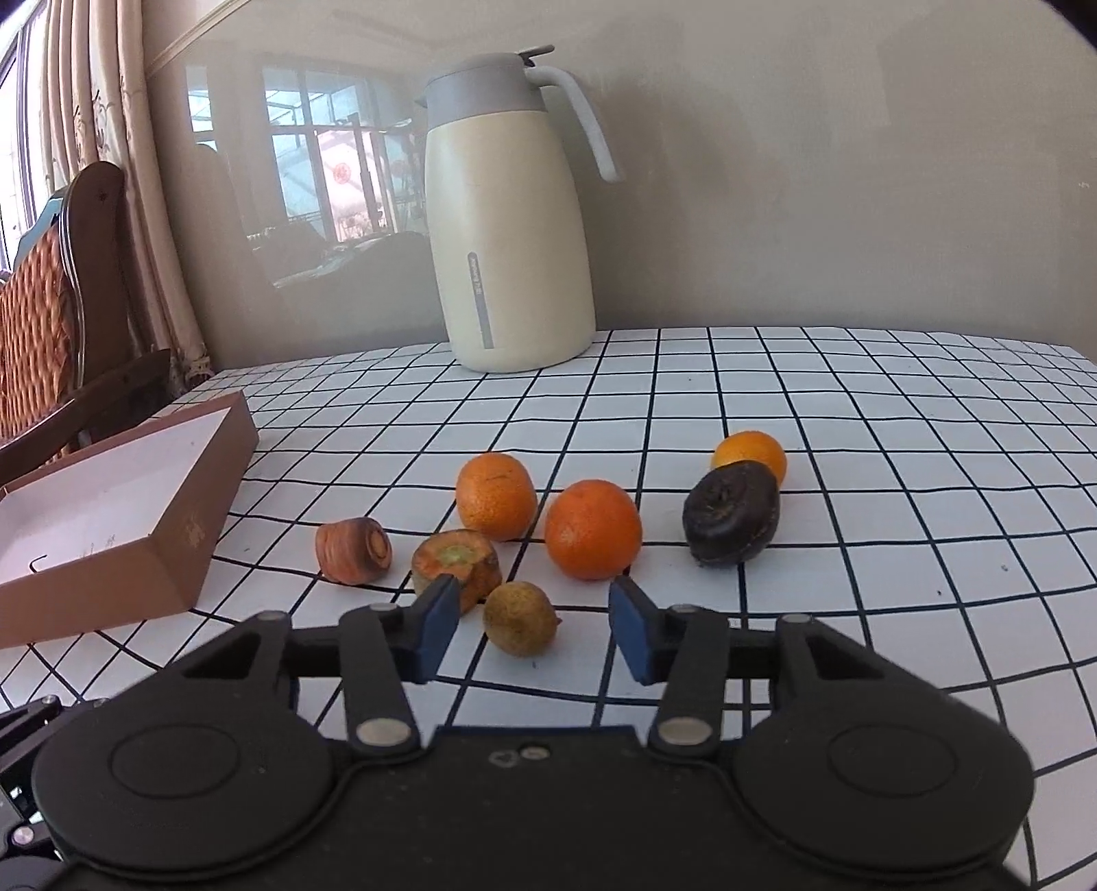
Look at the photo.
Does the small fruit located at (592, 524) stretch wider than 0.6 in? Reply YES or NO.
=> YES
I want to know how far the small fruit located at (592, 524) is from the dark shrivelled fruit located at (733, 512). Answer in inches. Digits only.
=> 2.1
